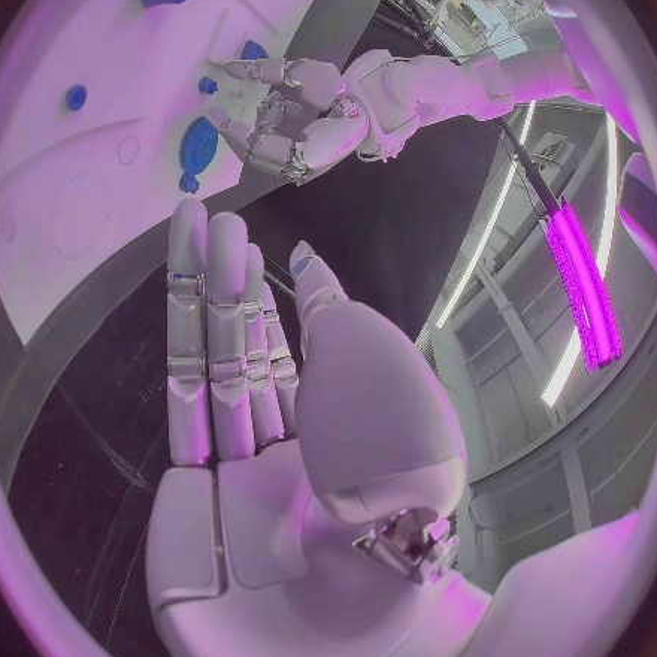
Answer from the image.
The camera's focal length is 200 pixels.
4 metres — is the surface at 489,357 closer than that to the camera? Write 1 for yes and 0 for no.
1

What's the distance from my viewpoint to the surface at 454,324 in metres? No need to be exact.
2.6

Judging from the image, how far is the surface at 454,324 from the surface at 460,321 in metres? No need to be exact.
0.1

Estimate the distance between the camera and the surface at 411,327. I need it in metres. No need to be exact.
1.2

